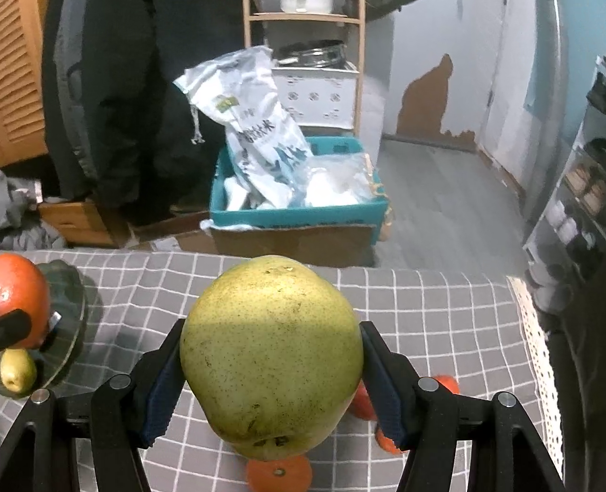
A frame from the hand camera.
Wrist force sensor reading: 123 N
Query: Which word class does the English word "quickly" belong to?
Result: It is an adverb.
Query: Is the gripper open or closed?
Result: The gripper is partly open, with its fingers closed around a large fruit.
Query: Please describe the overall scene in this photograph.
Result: A black gripper holds a large yellow-green fruit above a table covered with a grey and white checked cloth. Several orange or red fruits lie on the table, and a dark dish with fruit is at the left. Behind the table are a teal bin containing plastic bags, dark hanging clothes, and a rack of shoes.
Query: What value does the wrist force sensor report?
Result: The wrist force sensor reports 123 N.
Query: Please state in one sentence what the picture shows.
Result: The picture shows a gripper grasping a large yellow-green fruit over a checked tablecloth in a cluttered room.
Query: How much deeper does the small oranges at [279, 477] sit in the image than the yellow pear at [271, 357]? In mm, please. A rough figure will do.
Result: approx. 123 millimetres
